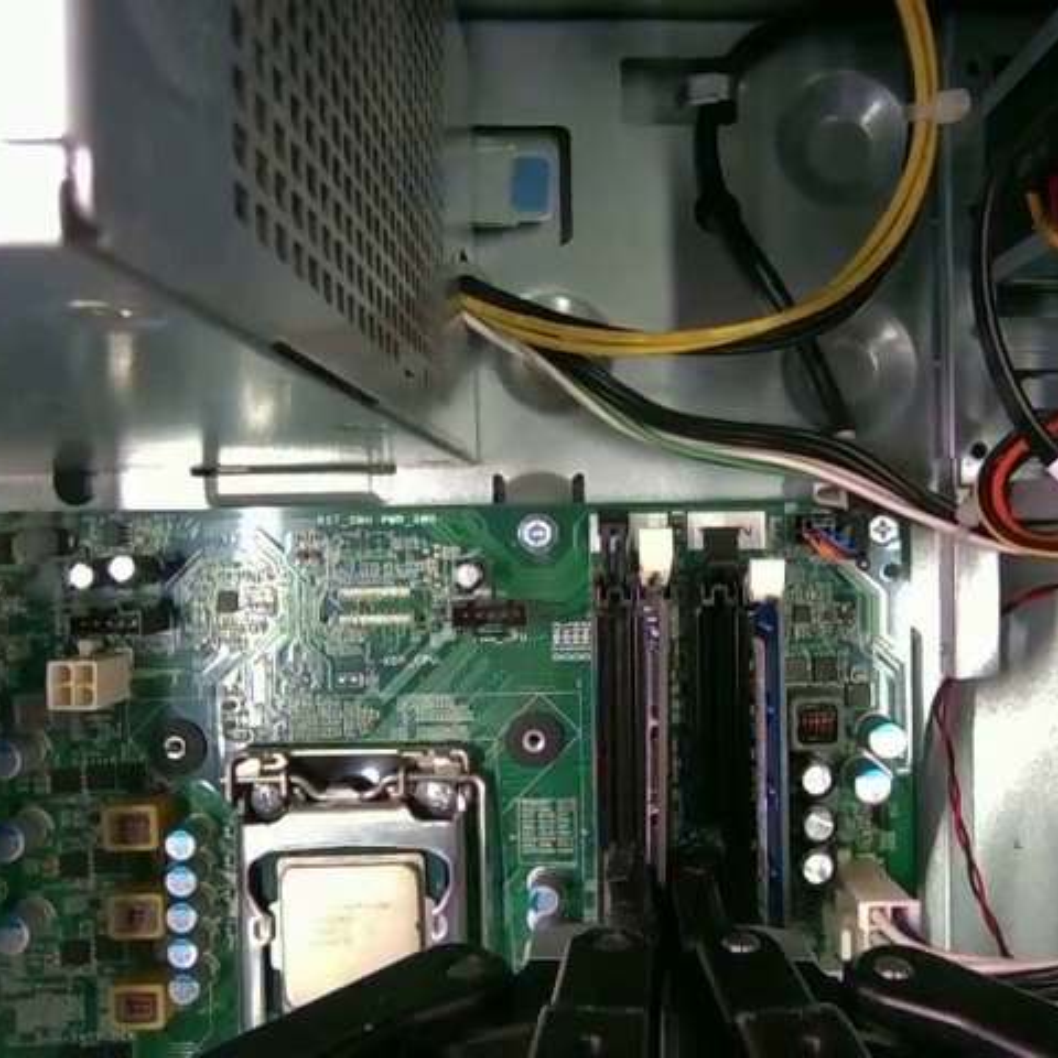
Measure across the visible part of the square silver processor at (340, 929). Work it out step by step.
Physical size ~ 3.0 cm
Edge pixels: (277, 932), (425, 927)
Size in the image = sqrt((425 - 277)**2 + (932 - 927)**2) = 148 px
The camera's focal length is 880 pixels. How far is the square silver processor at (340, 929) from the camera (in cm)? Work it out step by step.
Distance = focal length * physical size / size in the image = 880 * 3.0 / 148 = 17.8 cm
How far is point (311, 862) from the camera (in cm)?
17.8
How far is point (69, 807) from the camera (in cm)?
18.2
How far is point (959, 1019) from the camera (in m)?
0.094
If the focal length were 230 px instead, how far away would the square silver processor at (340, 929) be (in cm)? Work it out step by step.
Distance = focal length * physical size / size in the image = 230 * 3.0 / 148 = 4.7 cm
